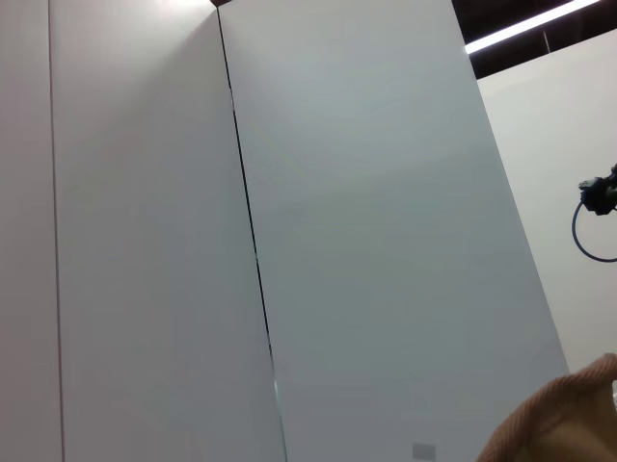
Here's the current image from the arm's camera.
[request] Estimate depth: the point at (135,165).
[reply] Close to 70.8 cm.
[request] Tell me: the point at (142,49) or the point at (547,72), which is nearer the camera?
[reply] The point at (142,49), I think.
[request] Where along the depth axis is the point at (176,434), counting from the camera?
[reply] That's 64.6 cm.
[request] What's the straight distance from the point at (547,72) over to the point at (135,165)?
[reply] Roughly 282.3 cm.
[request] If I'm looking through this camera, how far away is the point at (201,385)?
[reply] 71.2 cm.
